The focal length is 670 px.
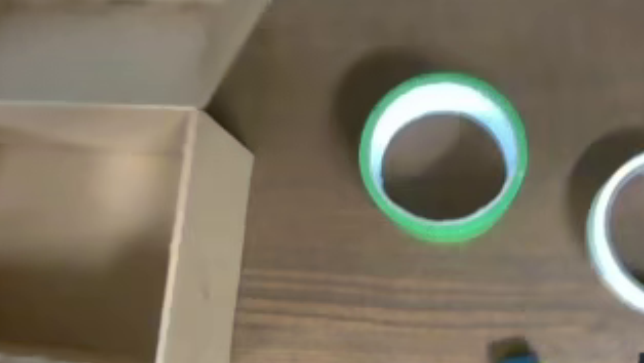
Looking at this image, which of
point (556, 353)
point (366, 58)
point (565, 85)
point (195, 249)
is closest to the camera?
point (195, 249)

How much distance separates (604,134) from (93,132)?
306 millimetres

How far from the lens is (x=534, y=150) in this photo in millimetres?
401

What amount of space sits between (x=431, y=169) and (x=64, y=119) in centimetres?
22.0

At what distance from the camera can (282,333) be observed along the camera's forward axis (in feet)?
1.34

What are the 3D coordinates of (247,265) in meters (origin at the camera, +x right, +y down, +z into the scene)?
(-0.047, 0.052, 0.420)

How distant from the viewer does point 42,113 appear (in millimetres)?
377

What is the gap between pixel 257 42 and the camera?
449 millimetres

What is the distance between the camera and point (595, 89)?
40.1 centimetres

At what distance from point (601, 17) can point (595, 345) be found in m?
0.20

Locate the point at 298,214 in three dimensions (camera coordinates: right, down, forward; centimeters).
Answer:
(-1.5, 2.0, 42.0)

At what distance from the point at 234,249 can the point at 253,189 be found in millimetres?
43

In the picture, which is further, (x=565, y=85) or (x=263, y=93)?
(x=263, y=93)

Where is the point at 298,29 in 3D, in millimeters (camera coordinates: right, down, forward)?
(-16, -103, 446)

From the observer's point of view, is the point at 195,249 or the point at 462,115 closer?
the point at 195,249

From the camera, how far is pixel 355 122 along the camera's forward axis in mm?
425

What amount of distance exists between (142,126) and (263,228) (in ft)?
0.33

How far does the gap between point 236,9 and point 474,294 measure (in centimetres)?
22.3

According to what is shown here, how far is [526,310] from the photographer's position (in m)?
0.39

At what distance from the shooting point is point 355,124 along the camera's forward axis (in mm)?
425

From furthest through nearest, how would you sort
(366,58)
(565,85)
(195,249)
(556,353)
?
(366,58) → (565,85) → (556,353) → (195,249)

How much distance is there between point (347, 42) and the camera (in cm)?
43.7

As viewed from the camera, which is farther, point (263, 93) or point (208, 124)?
point (263, 93)
